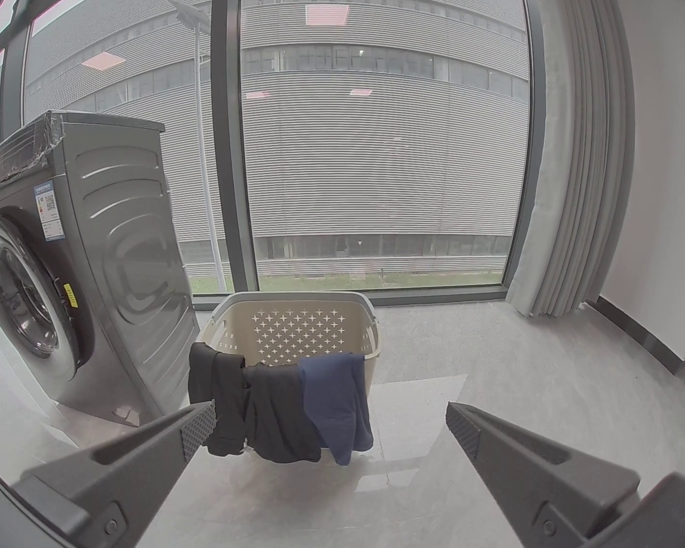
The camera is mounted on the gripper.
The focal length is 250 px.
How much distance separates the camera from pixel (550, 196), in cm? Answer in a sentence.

In this image, the depth of pixel (550, 196) is roughly 92.9 cm.

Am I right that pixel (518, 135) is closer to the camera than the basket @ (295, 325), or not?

no

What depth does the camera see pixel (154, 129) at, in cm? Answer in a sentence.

From the lens, pixel (154, 129) is about 53.6 cm away.

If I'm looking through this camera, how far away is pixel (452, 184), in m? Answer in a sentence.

Measured from the camera, pixel (452, 184) is 1.144 m away.

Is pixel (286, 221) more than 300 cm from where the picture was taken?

no

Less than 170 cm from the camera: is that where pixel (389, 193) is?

yes

